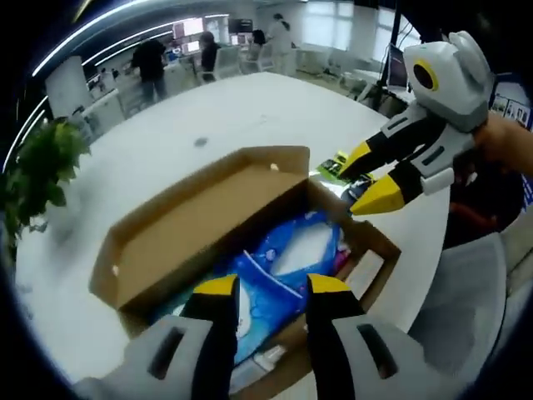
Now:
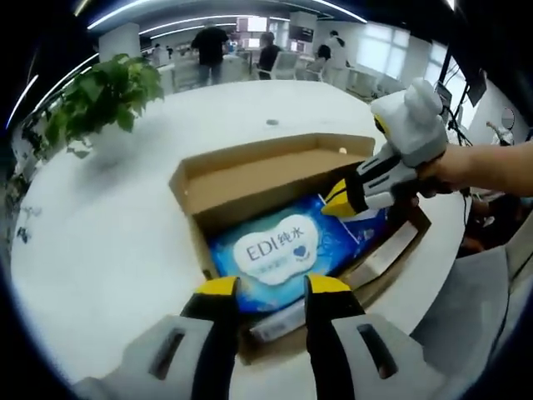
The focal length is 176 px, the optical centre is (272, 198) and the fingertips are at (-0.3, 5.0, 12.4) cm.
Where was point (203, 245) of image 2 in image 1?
[141, 328]
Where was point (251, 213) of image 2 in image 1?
[179, 282]
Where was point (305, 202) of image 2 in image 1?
[227, 263]
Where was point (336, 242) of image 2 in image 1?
[274, 301]
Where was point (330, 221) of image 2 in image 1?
[261, 279]
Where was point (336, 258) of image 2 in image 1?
[275, 318]
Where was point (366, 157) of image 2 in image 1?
[302, 175]
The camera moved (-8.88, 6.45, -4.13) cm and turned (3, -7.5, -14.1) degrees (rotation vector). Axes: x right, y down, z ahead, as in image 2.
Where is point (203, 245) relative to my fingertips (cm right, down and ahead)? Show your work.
In image 1: (141, 328)
Lens distortion: too large to triangulate
Estimated depth ≈ 17.1 cm
Right of the camera ≈ -7.3 cm
Down from the camera ≈ 4.9 cm
Offset = (right, down, depth) − fingertips = (-7.3, 4.9, 17.1) − (-0.3, 5.0, 12.4) = (-7.0, -0.1, 4.7) cm
Is that point where the fingertips would close? no
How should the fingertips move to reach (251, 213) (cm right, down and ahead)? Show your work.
In image 1: (179, 282)
Lens distortion: too large to triangulate
Estimated depth ≈ 21.3 cm
Right of the camera ≈ -2.7 cm
Down from the camera ≈ 1.8 cm
Offset = (right, down, depth) − fingertips = (-2.7, 1.8, 21.3) − (-0.3, 5.0, 12.4) = (-2.4, -3.2, 8.9) cm
Is that point where the fingertips would close? no
